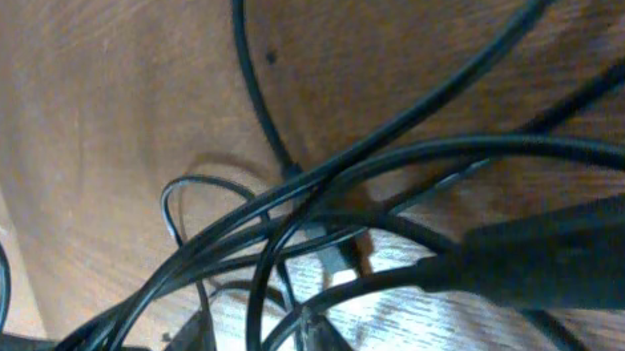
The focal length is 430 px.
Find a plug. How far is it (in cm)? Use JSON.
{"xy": [593, 255], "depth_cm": 6.0}
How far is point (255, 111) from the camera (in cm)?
14.1
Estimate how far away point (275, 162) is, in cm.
14.5
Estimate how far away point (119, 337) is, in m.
0.108
